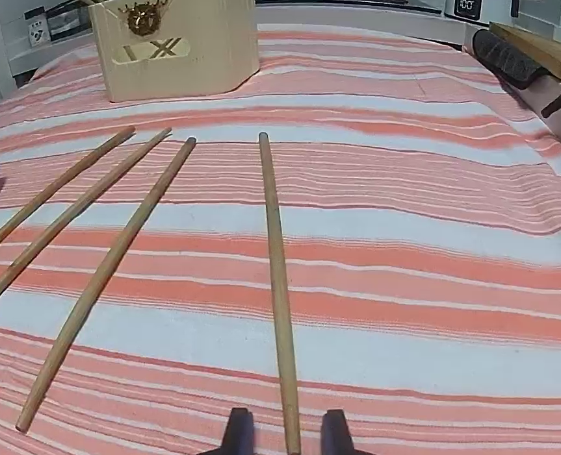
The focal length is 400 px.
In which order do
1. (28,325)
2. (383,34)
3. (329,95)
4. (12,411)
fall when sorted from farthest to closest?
(383,34) → (329,95) → (28,325) → (12,411)

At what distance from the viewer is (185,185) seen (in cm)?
24.8

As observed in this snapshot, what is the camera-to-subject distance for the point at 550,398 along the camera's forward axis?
115 mm

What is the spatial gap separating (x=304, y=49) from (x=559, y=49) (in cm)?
35.1

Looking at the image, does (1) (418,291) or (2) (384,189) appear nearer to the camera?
(1) (418,291)

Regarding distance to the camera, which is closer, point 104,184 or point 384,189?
point 384,189

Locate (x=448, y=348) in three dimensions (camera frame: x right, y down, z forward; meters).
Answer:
(0.066, 0.045, 0.140)

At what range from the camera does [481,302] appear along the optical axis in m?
0.158

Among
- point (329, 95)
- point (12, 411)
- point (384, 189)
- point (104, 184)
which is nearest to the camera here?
point (12, 411)

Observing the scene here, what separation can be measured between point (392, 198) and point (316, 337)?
0.354 ft

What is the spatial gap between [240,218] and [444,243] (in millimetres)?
107

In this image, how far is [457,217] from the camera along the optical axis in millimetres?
208

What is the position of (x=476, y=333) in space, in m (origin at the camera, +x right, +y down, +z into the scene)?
(0.080, 0.040, 0.145)

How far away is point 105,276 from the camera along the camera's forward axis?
0.595 feet

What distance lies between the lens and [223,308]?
16.4 cm

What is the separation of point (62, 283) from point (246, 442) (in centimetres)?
13.7

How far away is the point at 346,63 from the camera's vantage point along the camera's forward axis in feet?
1.571

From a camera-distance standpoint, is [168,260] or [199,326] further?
[168,260]

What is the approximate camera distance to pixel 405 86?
0.394 meters

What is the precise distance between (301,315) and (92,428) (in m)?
0.094

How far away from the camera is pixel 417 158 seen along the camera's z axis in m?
0.263

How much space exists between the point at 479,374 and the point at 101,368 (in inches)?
5.84

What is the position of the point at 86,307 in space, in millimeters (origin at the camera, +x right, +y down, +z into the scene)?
(-90, 33, 166)
